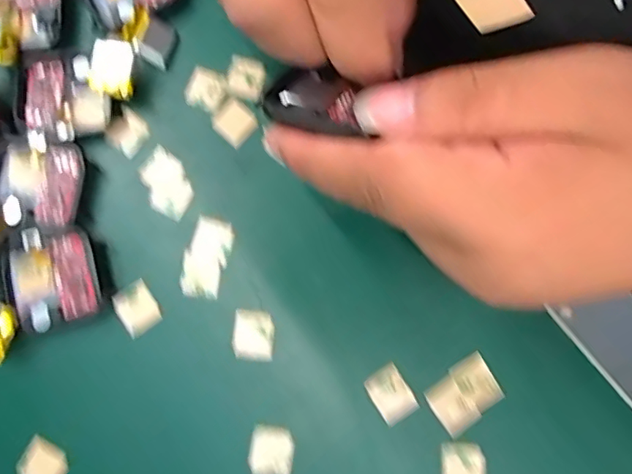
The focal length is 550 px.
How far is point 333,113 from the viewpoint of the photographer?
18.0 centimetres

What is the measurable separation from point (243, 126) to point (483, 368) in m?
0.146

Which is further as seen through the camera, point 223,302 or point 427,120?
point 223,302

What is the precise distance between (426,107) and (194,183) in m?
0.122

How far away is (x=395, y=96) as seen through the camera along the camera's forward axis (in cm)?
16.2

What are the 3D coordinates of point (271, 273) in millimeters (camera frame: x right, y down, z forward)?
(-19, 15, 238)

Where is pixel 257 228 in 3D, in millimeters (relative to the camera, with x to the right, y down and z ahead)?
(-26, -4, 241)

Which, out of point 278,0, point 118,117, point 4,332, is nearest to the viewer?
point 278,0

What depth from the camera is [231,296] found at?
0.772 ft

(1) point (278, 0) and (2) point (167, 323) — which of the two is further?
(2) point (167, 323)

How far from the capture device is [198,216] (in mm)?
240

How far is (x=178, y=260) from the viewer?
238 millimetres

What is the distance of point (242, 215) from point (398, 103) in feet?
0.338

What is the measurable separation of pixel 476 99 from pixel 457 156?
0.055ft

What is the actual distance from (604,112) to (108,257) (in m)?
0.195

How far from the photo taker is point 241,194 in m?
0.243

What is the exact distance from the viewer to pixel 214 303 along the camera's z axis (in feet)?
0.771

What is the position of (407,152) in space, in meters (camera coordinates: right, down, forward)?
(0.026, -0.024, 0.154)

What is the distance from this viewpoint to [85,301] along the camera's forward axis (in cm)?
22.7

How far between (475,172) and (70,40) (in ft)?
0.645

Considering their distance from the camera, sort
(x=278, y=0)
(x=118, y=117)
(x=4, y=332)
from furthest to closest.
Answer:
(x=118, y=117) > (x=4, y=332) > (x=278, y=0)

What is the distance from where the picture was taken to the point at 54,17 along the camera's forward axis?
0.242m

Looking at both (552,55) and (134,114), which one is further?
(134,114)
